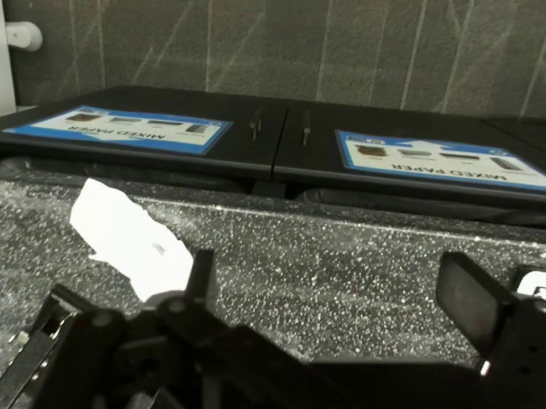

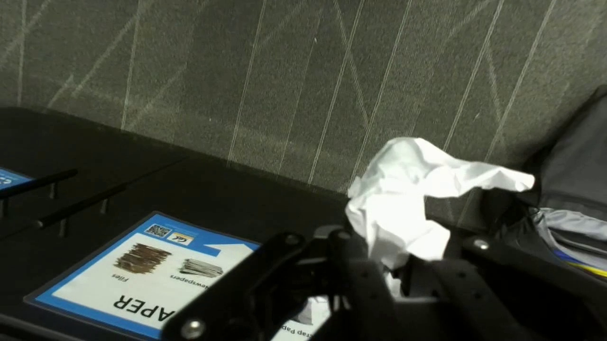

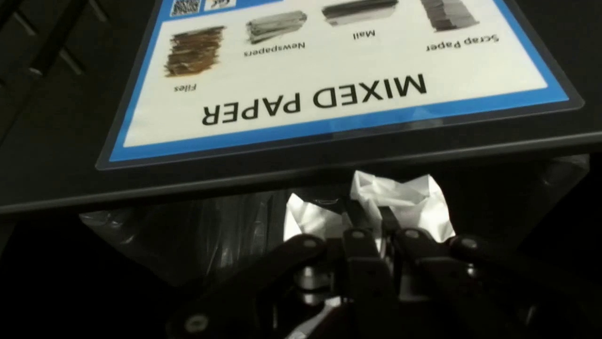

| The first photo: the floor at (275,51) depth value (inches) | 45 |
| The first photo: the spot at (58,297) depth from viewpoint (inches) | 16 |
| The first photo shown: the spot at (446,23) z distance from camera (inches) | 43 |
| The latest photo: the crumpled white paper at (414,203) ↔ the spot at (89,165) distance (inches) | 8 |
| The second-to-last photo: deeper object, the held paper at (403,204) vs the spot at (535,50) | spot at (535,50) |
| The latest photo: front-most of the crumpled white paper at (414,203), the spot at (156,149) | crumpled white paper at (414,203) |
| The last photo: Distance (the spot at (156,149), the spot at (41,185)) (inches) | 3 |
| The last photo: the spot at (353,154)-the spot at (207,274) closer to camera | spot at (353,154) |
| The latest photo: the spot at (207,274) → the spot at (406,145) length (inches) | 15 |
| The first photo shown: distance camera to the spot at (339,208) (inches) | 15 |
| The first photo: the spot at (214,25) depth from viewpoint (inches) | 44 |
